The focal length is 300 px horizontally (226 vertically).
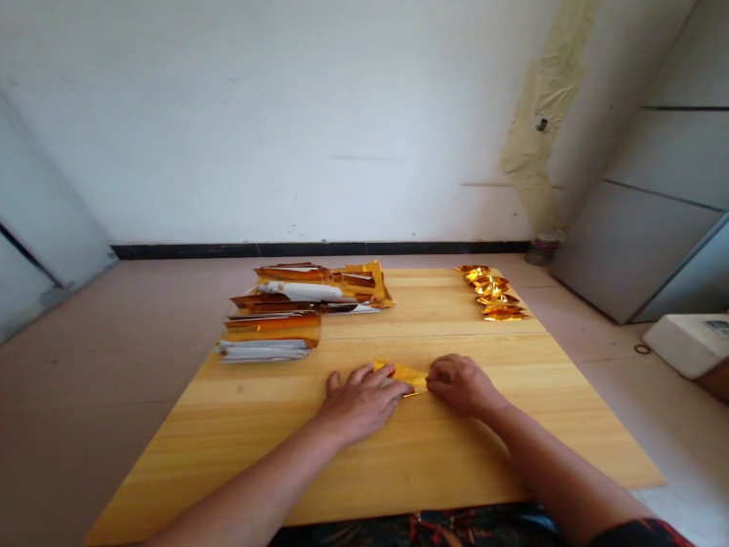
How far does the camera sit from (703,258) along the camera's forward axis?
3.099 ft

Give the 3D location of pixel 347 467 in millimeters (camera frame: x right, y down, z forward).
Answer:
(-18, 290, 350)

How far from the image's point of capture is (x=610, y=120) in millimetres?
1200

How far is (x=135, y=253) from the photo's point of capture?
76.70 inches

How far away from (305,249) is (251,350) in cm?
152.5

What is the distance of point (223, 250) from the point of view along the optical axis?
193.5 centimetres

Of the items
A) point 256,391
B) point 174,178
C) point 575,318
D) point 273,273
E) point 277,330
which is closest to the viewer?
point 256,391

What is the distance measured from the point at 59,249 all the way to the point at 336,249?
1.224m

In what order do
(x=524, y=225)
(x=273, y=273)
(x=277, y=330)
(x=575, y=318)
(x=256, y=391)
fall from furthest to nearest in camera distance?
(x=524, y=225) > (x=575, y=318) > (x=273, y=273) > (x=277, y=330) > (x=256, y=391)

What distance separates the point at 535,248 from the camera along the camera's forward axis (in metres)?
1.782

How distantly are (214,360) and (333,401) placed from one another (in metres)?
0.219

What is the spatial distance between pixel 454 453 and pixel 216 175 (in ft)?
5.555

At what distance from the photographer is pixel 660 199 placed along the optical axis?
101.9 centimetres

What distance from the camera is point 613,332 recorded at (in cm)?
124.3

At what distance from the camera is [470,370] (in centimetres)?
39.5

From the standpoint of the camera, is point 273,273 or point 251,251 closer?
point 273,273

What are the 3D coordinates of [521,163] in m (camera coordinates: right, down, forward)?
(0.822, -0.768, 1.482)

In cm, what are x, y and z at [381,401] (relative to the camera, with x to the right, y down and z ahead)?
(2.3, 21.6, 38.6)

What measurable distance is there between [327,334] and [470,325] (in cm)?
27.1

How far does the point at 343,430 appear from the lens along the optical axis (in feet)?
1.103

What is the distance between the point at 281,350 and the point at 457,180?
151.1 centimetres

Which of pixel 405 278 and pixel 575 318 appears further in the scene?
pixel 575 318

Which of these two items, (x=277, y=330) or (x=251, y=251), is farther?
(x=251, y=251)
